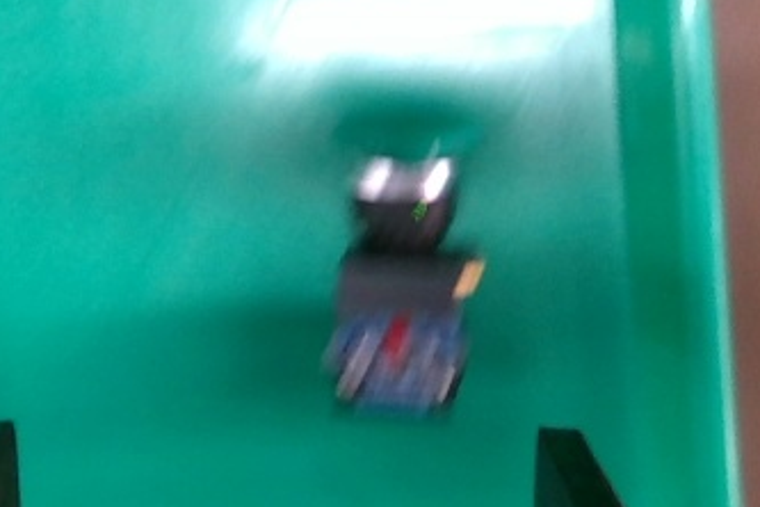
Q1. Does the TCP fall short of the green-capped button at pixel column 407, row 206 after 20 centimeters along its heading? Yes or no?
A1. No.

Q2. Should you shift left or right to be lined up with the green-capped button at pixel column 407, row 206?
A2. For the green-capped button at pixel column 407, row 206, it's right.

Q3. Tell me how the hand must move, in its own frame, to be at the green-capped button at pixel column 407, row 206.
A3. You'd move 2.8 centimeters to the right, 3.1 centimeters up and 7.3 centimeters forward.

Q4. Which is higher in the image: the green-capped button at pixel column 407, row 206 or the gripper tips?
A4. The green-capped button at pixel column 407, row 206 is higher in the image.

